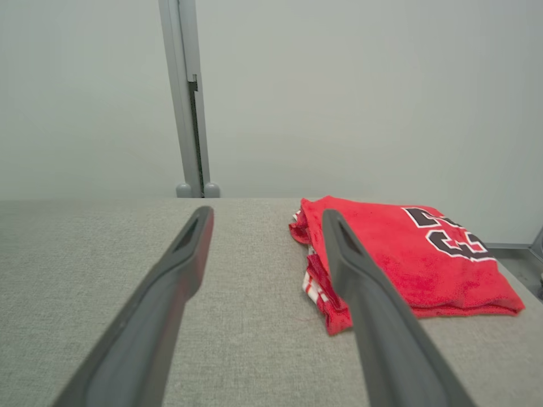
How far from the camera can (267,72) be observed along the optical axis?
569mm

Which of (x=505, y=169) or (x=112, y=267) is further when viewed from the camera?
(x=505, y=169)

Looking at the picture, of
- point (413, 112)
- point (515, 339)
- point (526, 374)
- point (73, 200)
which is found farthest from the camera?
point (413, 112)

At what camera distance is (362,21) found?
20.58 inches

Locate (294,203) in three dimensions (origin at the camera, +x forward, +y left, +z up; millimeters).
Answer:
(420, -36, 1)

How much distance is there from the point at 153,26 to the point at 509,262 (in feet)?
3.689

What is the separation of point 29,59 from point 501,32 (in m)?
0.968

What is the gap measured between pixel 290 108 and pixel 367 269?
0.579 metres

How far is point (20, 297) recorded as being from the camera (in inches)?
9.51

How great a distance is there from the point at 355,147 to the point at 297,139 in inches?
5.61

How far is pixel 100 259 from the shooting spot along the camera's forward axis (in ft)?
0.946

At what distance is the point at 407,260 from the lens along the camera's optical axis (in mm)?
264

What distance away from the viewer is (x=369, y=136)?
64.6 centimetres

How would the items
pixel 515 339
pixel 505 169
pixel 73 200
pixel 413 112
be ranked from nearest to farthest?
pixel 515 339
pixel 73 200
pixel 413 112
pixel 505 169

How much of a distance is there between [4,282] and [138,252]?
0.123 metres

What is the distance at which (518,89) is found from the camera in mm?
590

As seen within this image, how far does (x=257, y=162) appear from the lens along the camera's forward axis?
67.6 centimetres

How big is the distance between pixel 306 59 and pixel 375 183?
0.349 meters

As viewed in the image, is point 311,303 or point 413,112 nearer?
point 311,303

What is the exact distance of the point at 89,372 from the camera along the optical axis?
0.052 meters

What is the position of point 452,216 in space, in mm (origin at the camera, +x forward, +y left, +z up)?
(769, -513, -35)

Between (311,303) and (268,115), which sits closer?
(311,303)

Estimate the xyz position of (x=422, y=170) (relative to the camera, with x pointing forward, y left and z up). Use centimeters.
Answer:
(69.4, -38.4, 8.5)
